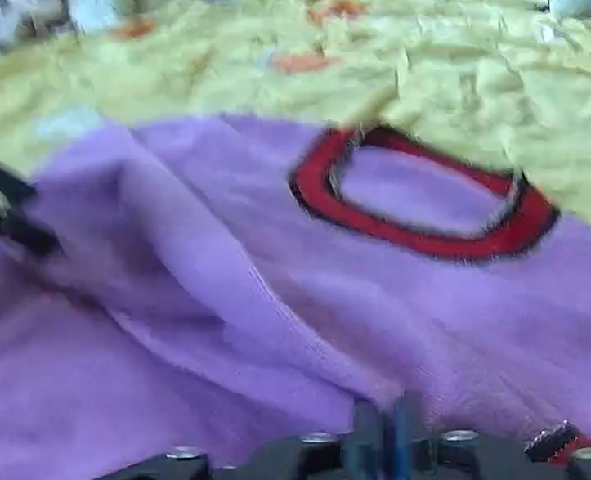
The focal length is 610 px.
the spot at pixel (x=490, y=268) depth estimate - 11.5 inches.
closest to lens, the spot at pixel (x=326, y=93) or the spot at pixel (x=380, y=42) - The spot at pixel (x=326, y=93).
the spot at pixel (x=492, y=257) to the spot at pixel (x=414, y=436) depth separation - 7.9 inches.
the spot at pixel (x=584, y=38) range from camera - 25.3 inches.
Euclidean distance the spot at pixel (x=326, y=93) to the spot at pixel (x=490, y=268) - 10.4 inches.
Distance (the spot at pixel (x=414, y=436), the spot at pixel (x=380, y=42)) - 23.1 inches.
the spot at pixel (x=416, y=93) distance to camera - 19.9 inches.
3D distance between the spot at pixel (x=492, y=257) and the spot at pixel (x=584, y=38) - 19.2 inches.
